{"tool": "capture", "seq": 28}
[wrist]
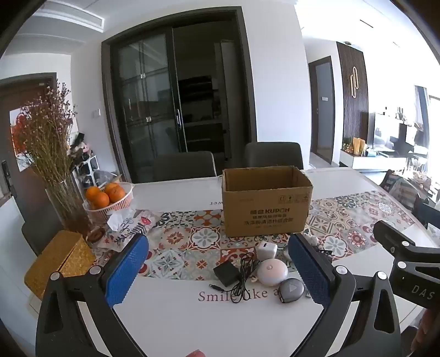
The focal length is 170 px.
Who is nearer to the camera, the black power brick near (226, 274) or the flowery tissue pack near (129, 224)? the black power brick
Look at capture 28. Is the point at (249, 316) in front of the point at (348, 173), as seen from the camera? yes
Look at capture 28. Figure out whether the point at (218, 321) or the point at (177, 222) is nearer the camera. the point at (218, 321)
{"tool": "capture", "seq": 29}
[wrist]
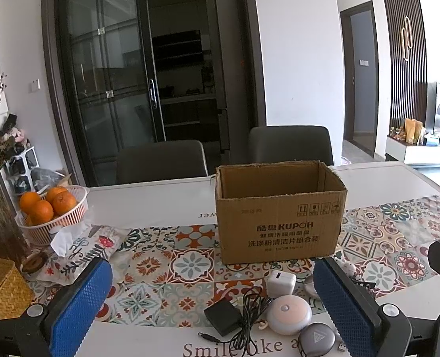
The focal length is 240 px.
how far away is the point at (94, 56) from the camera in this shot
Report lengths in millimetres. approximately 1505 mm
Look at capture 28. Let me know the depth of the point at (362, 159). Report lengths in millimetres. approximately 1954 mm
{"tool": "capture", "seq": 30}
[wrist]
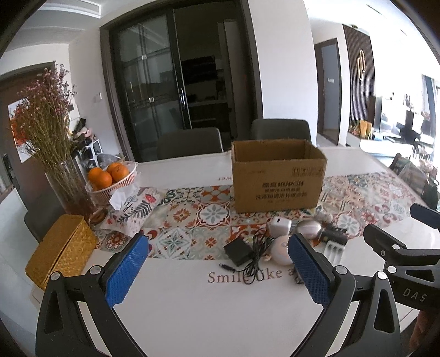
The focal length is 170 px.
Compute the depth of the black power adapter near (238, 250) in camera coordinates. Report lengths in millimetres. approximately 325 mm
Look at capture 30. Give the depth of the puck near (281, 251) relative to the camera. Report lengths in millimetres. approximately 302 mm
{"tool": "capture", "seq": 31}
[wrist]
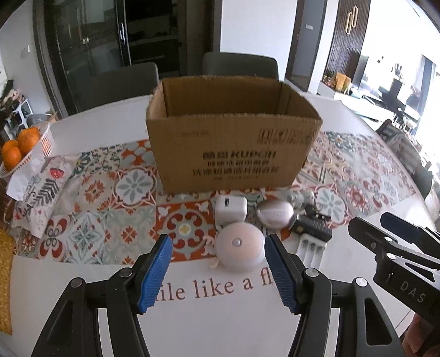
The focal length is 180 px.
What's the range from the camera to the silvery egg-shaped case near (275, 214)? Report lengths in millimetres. approximately 260 mm
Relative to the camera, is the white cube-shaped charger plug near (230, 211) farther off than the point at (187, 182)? no
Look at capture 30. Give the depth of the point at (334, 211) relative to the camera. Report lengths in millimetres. approximately 397 mm
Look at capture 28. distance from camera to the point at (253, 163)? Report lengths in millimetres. approximately 1020 mm
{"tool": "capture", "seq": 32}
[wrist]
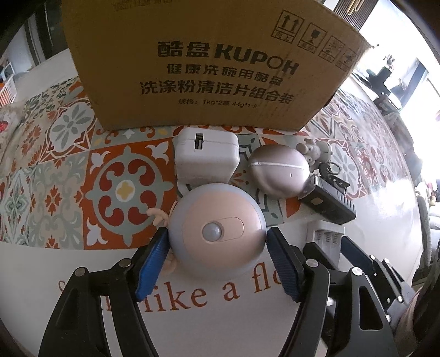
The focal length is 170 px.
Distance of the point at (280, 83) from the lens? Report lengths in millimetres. approximately 116 mm
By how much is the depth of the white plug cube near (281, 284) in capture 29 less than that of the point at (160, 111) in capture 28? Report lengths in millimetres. 1240 mm
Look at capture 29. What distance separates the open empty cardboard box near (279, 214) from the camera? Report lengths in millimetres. approximately 407 mm
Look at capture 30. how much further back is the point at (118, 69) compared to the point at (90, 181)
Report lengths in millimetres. approximately 710 mm
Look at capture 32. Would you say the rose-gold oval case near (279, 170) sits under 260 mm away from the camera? yes
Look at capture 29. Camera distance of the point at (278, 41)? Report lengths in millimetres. approximately 1404 mm
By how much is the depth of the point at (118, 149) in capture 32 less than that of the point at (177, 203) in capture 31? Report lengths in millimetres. 153 mm
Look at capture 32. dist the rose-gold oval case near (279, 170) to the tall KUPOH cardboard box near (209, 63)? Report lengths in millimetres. approximately 102 mm
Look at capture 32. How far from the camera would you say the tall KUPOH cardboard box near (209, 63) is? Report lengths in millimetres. approximately 96 mm
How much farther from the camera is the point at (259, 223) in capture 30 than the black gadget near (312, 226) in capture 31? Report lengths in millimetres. 168 mm
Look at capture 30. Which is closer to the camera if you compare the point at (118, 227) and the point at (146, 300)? the point at (146, 300)
